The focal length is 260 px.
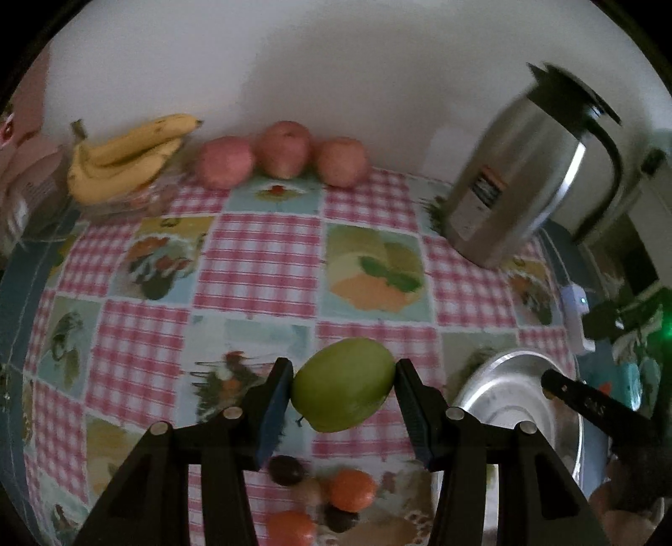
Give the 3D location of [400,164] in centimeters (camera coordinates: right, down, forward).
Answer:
(9.3, -20.3, 35.4)

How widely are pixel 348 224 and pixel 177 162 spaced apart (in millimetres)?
244

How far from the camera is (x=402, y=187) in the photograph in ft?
1.139

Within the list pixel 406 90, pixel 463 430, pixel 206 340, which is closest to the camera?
pixel 463 430

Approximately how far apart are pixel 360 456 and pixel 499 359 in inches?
6.15

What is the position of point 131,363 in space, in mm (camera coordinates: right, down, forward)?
(-203, 66, 183)

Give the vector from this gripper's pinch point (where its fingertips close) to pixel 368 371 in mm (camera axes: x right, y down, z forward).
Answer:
(11, -5, -32)

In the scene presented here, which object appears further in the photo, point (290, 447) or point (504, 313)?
point (504, 313)

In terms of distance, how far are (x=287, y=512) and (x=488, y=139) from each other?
1.298ft

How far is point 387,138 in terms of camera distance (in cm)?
31.8

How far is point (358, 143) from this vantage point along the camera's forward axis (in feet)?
0.938

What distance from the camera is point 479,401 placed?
0.218 m

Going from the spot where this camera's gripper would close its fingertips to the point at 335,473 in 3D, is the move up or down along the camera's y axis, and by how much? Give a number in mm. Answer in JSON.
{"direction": "down", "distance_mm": 113}

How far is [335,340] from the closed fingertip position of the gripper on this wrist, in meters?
0.099

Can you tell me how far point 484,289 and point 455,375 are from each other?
0.397ft

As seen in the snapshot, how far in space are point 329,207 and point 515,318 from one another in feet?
0.901

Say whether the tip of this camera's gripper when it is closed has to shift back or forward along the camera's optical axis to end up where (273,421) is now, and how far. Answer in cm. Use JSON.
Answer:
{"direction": "back", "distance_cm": 5.2}

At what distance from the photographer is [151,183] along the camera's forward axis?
220mm

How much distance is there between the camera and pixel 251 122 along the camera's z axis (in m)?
0.283

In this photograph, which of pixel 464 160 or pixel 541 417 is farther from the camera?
pixel 464 160

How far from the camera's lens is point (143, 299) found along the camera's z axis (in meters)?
0.212

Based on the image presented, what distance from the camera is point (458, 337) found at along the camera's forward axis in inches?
9.82

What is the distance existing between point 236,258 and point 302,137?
17.3 cm

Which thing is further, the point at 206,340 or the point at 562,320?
the point at 562,320

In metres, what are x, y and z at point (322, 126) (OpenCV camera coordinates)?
(-0.025, -0.233, 0.299)

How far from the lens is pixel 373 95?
26.0 centimetres

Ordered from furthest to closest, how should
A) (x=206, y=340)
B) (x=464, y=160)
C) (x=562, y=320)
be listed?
(x=464, y=160)
(x=562, y=320)
(x=206, y=340)
